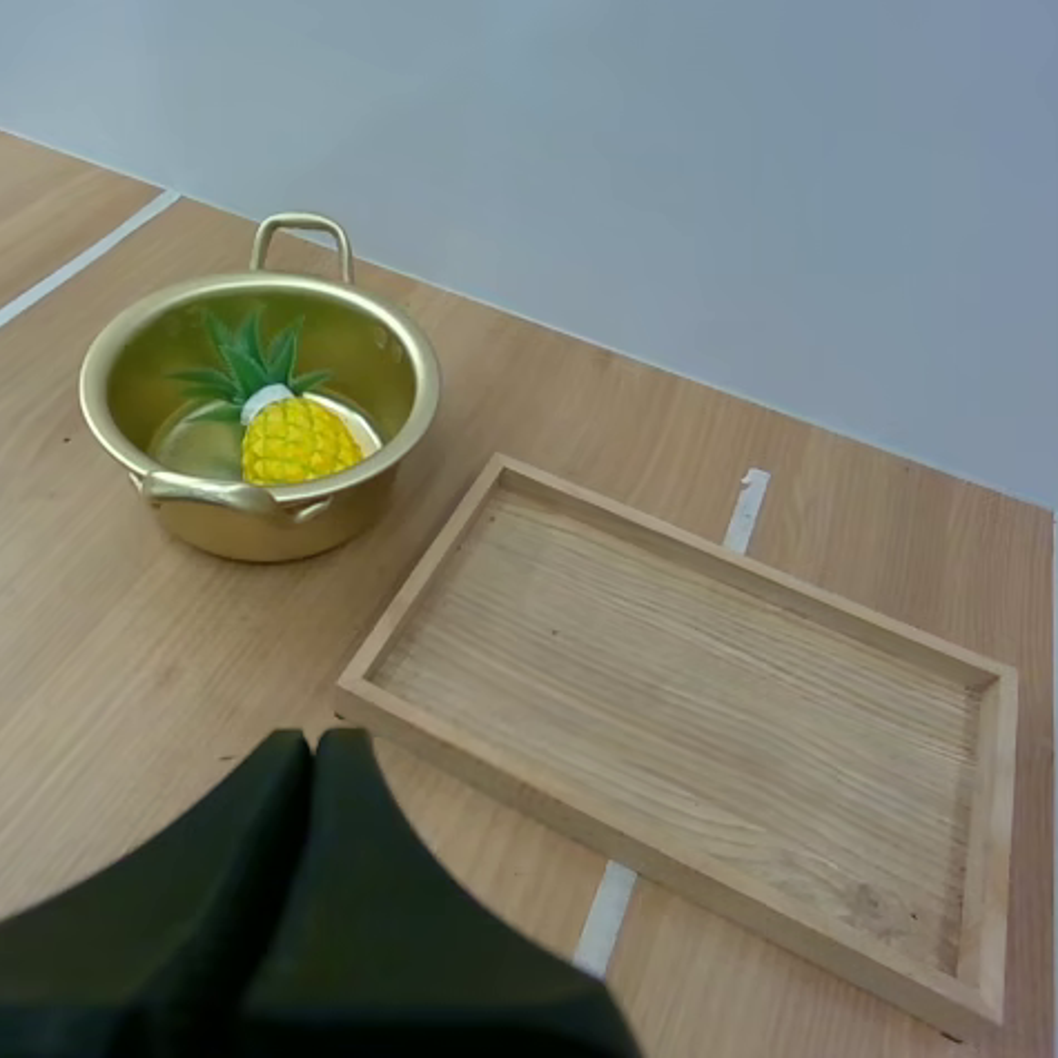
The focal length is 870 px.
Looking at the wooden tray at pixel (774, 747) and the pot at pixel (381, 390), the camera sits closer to the wooden tray.
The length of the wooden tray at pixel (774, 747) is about 26.0 cm.
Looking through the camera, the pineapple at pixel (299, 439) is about 39.3 cm away.
